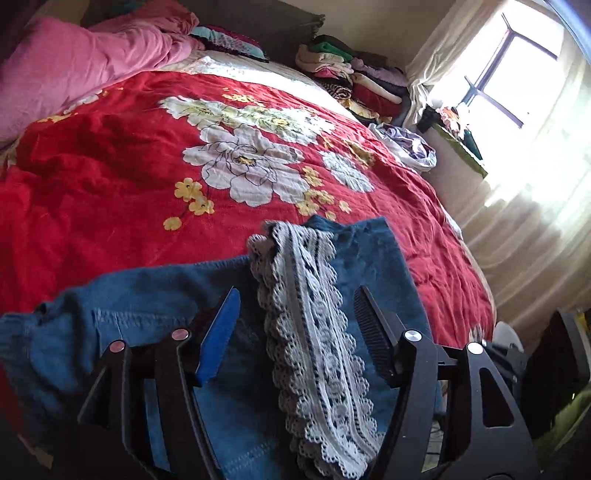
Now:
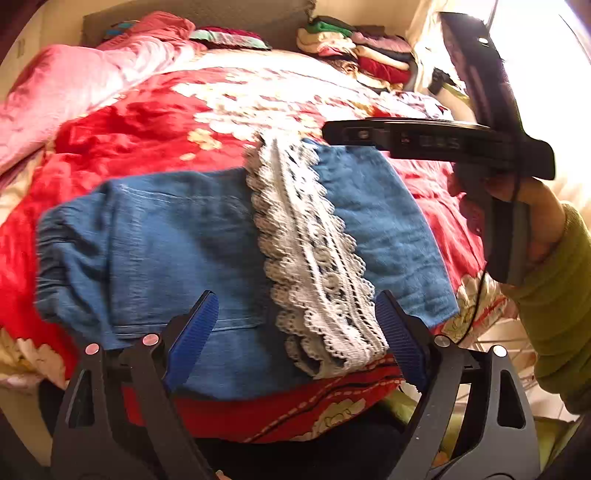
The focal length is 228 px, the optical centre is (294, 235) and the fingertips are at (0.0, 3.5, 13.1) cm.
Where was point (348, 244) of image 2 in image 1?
[357, 366]
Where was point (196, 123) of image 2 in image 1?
[184, 165]
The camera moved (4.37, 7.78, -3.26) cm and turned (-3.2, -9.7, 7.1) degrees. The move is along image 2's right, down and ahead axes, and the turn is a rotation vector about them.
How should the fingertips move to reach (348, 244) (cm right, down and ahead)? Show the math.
In image 1: (357, 366)
Lens distortion: too large to triangulate
Depth by eye ~ 17.7 cm
Right of the camera = (x - centre x) * depth / focal length = (348 - 294) * 17.7 / 228 = 4.2 cm
Down from the camera = (y - centre y) * depth / focal length = (244 - 235) * 17.7 / 228 = 0.7 cm
From the fingertips = (right, down, depth) - fingertips = (4.2, 0.7, 17.7) - (0.0, 3.5, 13.1) = (4.2, -2.8, 4.6) cm
Between the fingers? no
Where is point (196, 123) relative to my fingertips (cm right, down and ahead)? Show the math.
In image 1: (184, 165)
Lens distortion: too large to triangulate
Depth by eye ~ 26.4 cm
Right of the camera ~ -13.5 cm
Down from the camera ~ -15.4 cm
From the fingertips = (right, down, depth) - fingertips = (-13.5, -15.4, 26.4) - (0.0, 3.5, 13.1) = (-13.5, -18.9, 13.3) cm
Between the fingers? no
